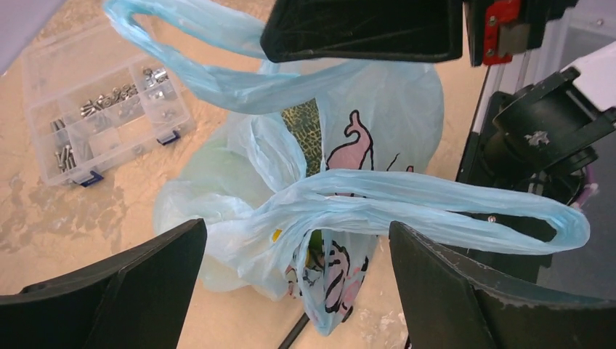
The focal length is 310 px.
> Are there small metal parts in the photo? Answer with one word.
Yes
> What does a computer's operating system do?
It manages the computer's hardware and lets other programs run.
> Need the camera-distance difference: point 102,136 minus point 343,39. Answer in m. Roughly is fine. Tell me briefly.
Approximately 0.32 m.
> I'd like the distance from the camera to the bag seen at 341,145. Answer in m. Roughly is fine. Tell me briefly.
Maybe 0.22 m.
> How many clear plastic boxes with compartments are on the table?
There is one clear plastic box with compartments.
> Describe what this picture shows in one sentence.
A pale, translucent plastic bag with its handles sticking up sits on a wooden surface, with a divided box of small metal pieces nearby and black gripper parts around the edges.
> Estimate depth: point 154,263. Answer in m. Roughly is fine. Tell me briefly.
About 0.10 m from the camera.
